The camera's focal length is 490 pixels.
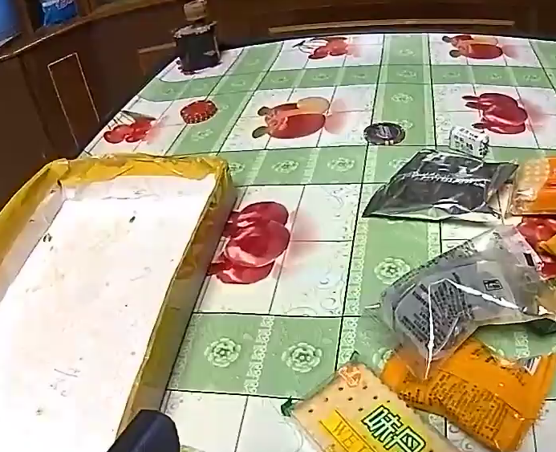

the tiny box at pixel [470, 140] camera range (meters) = 0.386
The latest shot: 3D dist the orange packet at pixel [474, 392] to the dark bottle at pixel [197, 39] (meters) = 0.579
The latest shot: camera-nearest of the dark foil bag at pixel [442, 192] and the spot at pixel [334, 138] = dark foil bag at pixel [442, 192]
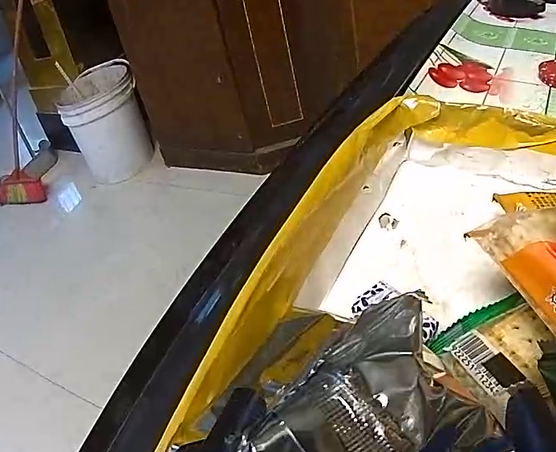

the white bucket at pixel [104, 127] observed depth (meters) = 1.660
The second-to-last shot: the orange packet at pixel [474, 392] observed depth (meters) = 0.210
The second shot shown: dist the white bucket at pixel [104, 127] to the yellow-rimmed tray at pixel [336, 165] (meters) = 1.616
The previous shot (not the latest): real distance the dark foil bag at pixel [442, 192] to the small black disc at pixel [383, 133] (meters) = 0.126
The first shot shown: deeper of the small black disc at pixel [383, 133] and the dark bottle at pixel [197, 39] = dark bottle
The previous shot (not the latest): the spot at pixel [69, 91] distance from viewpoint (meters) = 1.435
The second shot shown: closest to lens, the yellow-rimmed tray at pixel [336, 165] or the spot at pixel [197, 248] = yellow-rimmed tray at pixel [336, 165]
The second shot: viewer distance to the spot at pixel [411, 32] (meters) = 0.433
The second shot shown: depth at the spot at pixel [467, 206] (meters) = 0.241
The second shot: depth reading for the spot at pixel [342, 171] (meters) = 0.217
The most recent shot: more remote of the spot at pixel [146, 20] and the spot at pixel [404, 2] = spot at pixel [146, 20]
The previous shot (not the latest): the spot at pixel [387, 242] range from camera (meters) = 0.332
